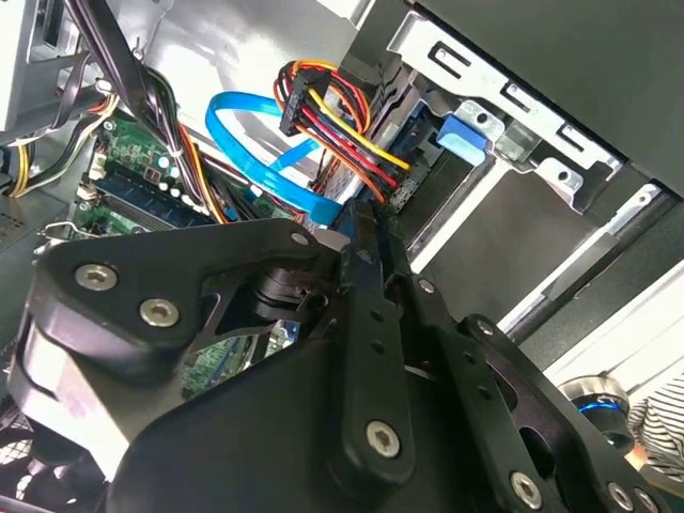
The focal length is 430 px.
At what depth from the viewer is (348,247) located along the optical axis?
12.0 centimetres

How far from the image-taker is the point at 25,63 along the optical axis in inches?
5.40

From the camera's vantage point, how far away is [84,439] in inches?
2.70

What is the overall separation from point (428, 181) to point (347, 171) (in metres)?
0.05

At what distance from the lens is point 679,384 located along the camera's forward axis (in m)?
0.60

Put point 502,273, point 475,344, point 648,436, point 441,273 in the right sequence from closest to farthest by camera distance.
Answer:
point 475,344, point 502,273, point 441,273, point 648,436

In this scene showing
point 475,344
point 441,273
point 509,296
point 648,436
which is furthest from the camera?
point 648,436

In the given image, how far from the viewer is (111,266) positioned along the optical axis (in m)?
0.07

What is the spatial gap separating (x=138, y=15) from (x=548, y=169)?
0.21m

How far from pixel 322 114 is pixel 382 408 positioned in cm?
11.0

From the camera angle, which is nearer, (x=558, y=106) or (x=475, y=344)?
(x=475, y=344)

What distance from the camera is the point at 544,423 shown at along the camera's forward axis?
0.314ft

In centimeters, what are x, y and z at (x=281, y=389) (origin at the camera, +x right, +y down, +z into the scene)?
(-1.0, 2.3, 7.2)

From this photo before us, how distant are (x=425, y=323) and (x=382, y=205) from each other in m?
0.06

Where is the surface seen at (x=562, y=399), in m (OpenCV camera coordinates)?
(0.053, 0.035, 0.101)

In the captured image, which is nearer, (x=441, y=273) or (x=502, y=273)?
(x=502, y=273)

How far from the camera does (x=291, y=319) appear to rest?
113 millimetres

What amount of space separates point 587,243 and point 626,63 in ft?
0.20

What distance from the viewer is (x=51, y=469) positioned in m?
0.31

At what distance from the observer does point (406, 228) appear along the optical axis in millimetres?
166

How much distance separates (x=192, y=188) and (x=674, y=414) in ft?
2.46

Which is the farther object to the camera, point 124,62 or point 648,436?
point 648,436

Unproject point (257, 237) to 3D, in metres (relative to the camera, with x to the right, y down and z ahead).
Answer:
(-0.020, -0.004, 0.101)
